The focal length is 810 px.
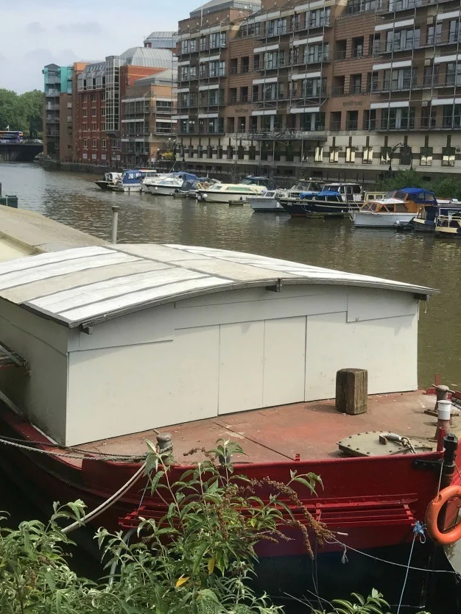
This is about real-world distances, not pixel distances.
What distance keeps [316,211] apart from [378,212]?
7585 mm

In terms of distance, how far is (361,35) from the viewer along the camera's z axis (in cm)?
7634

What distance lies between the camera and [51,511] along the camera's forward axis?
34.6 ft

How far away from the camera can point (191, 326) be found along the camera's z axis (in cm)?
995

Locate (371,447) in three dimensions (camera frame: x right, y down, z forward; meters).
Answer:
(1.54, 1.53, 8.97)

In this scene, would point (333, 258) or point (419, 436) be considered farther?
point (333, 258)

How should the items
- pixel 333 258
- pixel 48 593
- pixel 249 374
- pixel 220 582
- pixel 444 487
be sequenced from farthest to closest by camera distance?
pixel 333 258, pixel 249 374, pixel 444 487, pixel 220 582, pixel 48 593

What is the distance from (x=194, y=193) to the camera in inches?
3132

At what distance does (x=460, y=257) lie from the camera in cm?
4018

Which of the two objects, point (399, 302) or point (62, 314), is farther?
point (399, 302)

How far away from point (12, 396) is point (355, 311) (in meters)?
4.86

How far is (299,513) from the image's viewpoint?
27.8 feet

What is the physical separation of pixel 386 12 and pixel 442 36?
24.5 ft

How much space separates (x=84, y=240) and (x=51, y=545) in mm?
16560

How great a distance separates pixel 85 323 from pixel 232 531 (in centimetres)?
348

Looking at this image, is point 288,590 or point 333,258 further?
point 333,258

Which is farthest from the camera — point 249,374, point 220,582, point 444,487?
point 249,374

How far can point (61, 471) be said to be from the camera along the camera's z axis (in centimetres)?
960

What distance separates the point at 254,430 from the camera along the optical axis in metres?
9.96

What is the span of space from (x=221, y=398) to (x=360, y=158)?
69.2 metres

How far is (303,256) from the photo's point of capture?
3959 centimetres

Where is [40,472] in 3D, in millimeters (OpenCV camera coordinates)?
(-2369, 2067, 10263)

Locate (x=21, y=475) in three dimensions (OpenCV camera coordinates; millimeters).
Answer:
(-2883, 2325, 11344)
